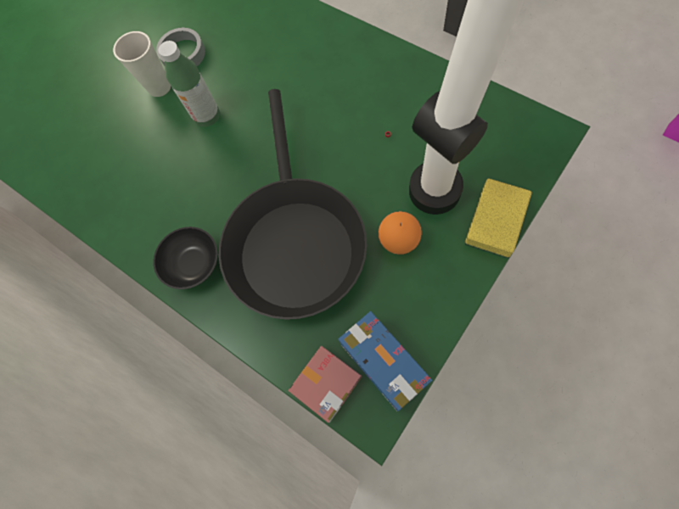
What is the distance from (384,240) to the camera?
2.409ft

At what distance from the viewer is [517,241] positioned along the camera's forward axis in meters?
0.761

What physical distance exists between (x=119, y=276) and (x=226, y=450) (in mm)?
1198

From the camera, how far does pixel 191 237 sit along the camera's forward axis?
80.0cm

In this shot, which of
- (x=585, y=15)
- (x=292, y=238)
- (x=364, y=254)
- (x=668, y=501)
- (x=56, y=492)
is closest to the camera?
(x=56, y=492)

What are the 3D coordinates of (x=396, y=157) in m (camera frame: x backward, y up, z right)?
(-0.832, 0.174, 0.102)

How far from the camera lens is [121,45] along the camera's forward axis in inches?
33.30

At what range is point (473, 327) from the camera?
1.621 m

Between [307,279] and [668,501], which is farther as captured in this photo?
[668,501]

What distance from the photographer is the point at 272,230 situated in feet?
2.631

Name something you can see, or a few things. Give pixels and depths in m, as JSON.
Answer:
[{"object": "cup", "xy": [144, 64], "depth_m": 0.836}, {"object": "sponge", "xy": [498, 218], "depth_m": 0.743}, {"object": "bottle", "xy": [189, 86], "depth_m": 0.786}, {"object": "box", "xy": [325, 383], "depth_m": 0.689}]

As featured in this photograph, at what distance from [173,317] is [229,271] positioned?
109.1 centimetres

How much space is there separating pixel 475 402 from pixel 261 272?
1063 millimetres

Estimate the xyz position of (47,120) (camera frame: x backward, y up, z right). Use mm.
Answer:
(-929, 268, -582)

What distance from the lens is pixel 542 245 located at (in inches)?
66.76

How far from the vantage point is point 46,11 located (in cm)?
102.9

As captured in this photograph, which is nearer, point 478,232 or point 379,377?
point 379,377

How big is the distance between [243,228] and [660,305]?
4.945 ft
